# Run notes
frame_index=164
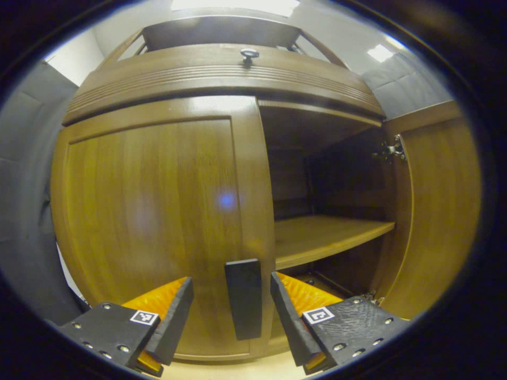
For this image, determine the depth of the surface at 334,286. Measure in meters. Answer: The depth is 0.392 metres.
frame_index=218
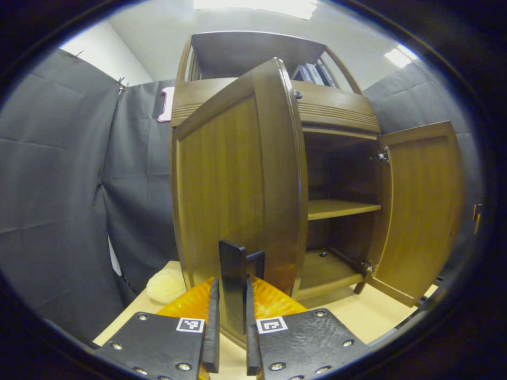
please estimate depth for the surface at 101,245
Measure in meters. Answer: About 0.600 metres.
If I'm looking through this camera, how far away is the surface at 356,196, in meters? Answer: About 0.520 metres.
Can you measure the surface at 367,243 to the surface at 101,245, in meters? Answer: Around 1.237 metres.
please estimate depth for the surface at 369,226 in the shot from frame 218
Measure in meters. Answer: The depth is 0.453 metres.
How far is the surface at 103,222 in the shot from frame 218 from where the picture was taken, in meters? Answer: Approximately 0.667 metres.
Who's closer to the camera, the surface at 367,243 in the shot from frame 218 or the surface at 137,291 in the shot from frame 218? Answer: The surface at 367,243 in the shot from frame 218 is closer to the camera.
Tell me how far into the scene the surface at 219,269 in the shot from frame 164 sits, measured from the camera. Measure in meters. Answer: It's 0.153 metres away.
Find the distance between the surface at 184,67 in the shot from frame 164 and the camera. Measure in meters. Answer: Around 0.166 metres.
